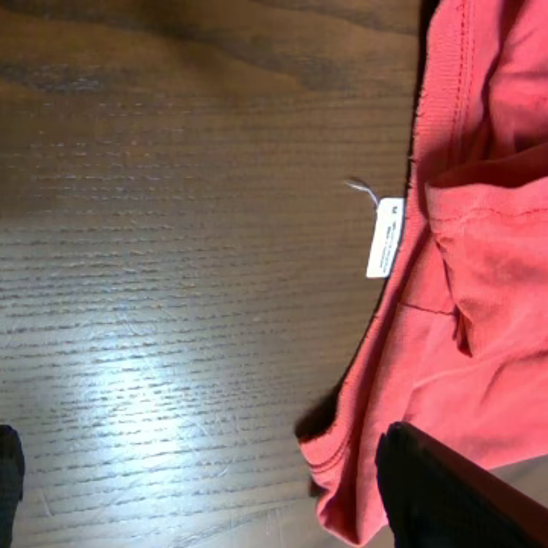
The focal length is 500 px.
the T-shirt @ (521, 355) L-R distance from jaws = Right: 6 inches
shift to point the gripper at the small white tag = Right: 3 inches, up: 0 inches
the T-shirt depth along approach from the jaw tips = 5 inches
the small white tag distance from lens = 8 inches
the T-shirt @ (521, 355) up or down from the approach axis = Down
